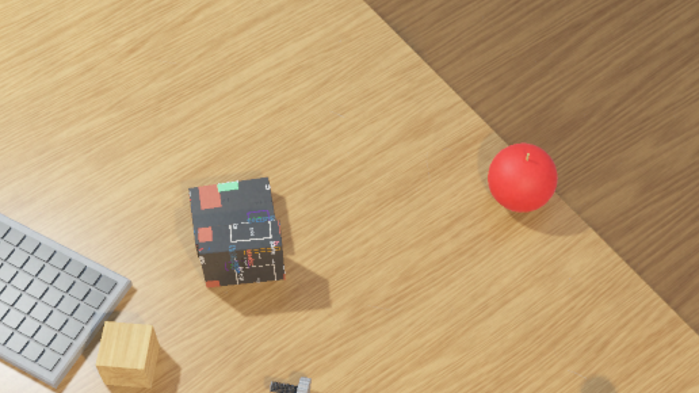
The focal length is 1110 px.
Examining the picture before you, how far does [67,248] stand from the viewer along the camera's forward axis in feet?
3.751

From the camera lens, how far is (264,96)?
4.157 ft

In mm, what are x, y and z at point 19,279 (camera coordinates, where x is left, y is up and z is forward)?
(332, -84, 1120)

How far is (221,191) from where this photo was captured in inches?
45.86

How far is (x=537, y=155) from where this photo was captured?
3.758 ft

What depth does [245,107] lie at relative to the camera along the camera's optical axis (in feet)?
4.129

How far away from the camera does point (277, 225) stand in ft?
3.584

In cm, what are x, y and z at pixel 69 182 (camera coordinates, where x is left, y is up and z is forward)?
(30.2, 1.5, 120.4)

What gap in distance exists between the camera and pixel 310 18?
1.330 meters

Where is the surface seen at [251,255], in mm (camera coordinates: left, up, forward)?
(96, -58, 1089)

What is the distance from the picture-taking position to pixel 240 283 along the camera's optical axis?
1136 mm

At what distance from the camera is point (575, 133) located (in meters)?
2.294
